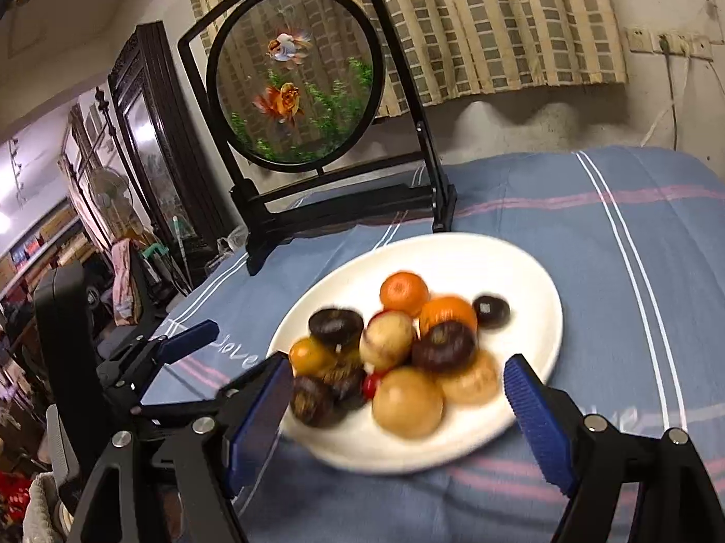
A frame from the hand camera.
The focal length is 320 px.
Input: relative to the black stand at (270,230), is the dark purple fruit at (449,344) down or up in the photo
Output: Down
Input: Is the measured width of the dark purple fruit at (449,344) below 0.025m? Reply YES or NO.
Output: NO
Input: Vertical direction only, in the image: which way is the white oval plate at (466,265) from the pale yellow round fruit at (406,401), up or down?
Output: Up
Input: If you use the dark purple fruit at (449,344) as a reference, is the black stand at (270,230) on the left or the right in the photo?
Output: Left
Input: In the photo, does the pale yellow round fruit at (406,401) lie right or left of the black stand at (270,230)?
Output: Right
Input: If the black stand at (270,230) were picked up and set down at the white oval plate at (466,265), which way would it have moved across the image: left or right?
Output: Right
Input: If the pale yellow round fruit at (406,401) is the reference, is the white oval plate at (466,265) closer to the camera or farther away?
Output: Farther
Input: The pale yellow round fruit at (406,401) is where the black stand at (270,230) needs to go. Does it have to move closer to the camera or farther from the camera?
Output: Closer
